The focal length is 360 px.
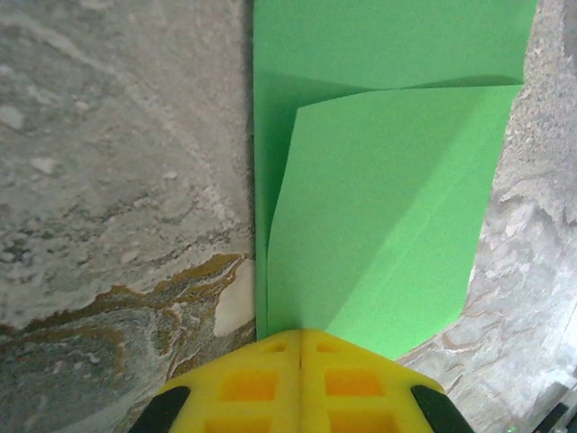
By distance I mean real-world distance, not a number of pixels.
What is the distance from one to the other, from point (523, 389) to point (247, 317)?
30.6cm

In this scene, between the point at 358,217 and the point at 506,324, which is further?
the point at 506,324

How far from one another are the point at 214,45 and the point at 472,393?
23.1cm

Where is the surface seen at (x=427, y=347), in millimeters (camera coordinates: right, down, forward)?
(56, 54, 145)

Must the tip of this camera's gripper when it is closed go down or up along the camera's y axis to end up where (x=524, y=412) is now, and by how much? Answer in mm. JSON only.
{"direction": "down", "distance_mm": 145}

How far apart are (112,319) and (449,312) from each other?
4.95 inches

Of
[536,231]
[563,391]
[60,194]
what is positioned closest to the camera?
[60,194]

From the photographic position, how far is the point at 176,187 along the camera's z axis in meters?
0.061

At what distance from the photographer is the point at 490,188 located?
0.416ft

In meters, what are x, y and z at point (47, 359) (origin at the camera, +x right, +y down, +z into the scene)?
(-0.041, 0.023, 0.058)

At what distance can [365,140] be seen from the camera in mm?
81

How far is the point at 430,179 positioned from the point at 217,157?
6.5cm

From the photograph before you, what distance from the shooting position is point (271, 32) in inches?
2.38

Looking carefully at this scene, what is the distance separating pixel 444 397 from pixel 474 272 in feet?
0.332

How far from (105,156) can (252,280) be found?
0.129 ft

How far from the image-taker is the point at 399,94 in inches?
3.29

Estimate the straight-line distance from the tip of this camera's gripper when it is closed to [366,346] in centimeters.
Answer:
3.2

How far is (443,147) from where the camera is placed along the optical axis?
9.9 cm

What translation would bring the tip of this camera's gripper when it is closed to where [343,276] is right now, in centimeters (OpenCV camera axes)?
(1.2, -1.9, 0.0)

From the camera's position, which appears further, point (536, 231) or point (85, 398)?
point (536, 231)

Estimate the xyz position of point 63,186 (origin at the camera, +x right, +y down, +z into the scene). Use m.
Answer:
(-0.033, -0.004, 0.051)

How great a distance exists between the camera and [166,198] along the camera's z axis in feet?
0.198

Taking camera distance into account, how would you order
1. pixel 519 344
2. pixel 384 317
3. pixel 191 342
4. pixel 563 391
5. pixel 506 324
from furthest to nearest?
1. pixel 563 391
2. pixel 519 344
3. pixel 506 324
4. pixel 384 317
5. pixel 191 342

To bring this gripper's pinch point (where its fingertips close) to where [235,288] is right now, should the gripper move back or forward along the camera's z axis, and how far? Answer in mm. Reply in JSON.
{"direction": "back", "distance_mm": 17}

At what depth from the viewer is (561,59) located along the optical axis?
0.127 meters

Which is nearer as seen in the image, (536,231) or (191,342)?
(191,342)

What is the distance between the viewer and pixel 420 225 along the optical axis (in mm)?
107
